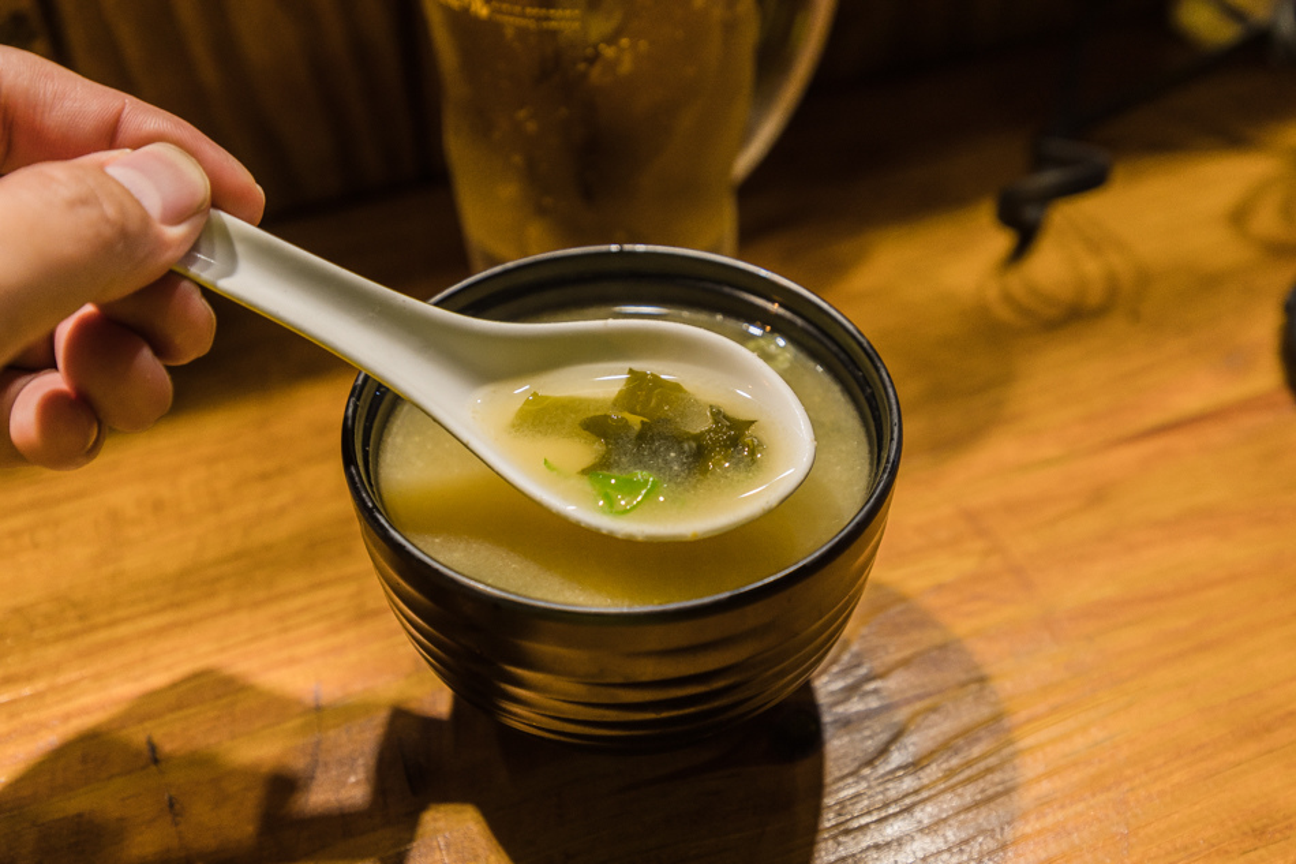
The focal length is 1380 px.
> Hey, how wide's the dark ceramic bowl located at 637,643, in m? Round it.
0.10 m
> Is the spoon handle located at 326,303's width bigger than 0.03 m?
no
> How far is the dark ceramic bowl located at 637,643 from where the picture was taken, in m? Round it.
0.24 m
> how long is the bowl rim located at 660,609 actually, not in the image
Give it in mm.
101 mm
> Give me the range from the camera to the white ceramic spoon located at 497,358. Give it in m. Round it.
0.31 m
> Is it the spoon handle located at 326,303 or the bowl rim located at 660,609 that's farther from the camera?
the spoon handle
